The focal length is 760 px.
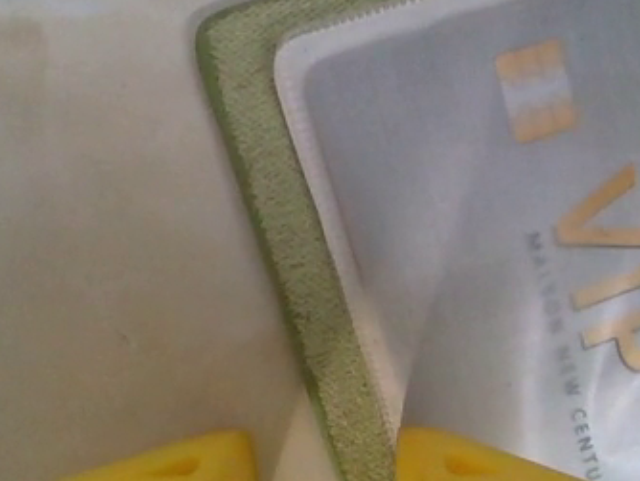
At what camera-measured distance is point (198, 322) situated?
0.09 meters

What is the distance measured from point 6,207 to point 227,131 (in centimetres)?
2.6

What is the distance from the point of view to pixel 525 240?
100 millimetres

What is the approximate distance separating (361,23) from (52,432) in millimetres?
61

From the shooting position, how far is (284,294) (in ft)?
0.31

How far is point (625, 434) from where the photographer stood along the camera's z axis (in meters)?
0.11

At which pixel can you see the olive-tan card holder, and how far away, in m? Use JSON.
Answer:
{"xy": [288, 240], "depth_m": 0.093}

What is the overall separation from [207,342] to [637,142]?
63mm

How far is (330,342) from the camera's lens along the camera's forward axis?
0.314ft

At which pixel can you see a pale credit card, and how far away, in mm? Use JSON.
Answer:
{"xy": [577, 240], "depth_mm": 101}

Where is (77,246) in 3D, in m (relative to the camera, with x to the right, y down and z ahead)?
(-0.028, 0.001, 0.087)

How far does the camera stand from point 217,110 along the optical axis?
0.09 metres

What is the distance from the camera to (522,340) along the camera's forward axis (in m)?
0.10

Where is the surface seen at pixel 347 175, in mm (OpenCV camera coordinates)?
(3, -8, 93)

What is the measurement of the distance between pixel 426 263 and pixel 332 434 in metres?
0.03

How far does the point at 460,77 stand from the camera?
0.313ft
